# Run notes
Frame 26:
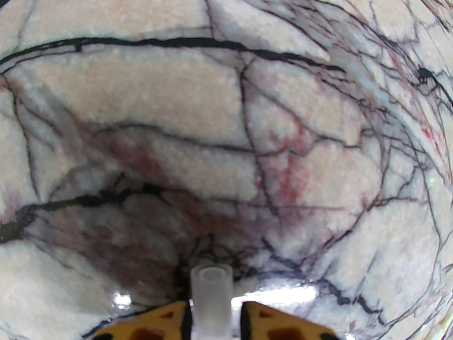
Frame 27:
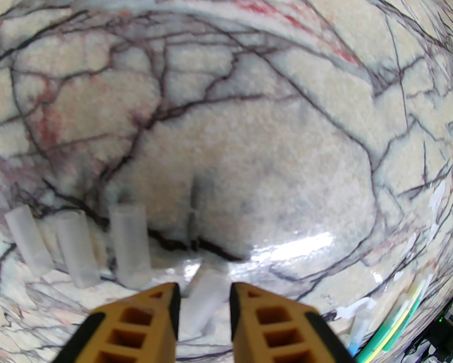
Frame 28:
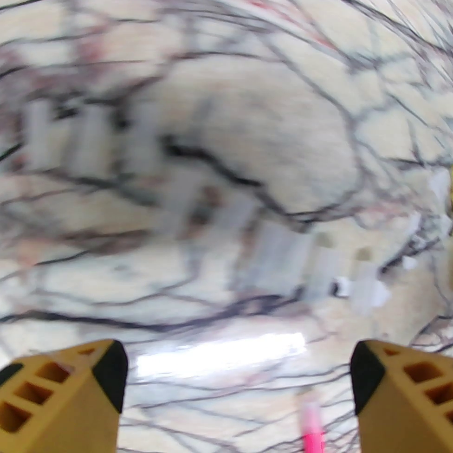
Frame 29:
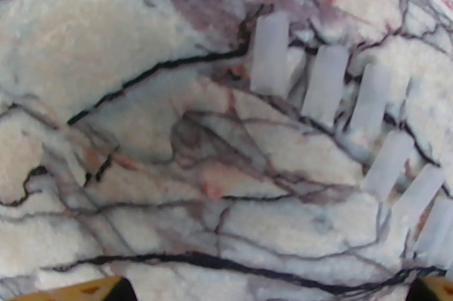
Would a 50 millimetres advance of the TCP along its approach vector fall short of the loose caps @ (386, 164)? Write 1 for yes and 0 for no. 1
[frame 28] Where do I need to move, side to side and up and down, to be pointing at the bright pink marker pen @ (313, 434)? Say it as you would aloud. sixty millimetres to the right; one hundred forty-six millimetres down
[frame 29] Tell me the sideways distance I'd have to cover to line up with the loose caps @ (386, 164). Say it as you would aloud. seventy-one millimetres to the right
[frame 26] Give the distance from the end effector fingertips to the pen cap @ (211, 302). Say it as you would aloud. five millimetres
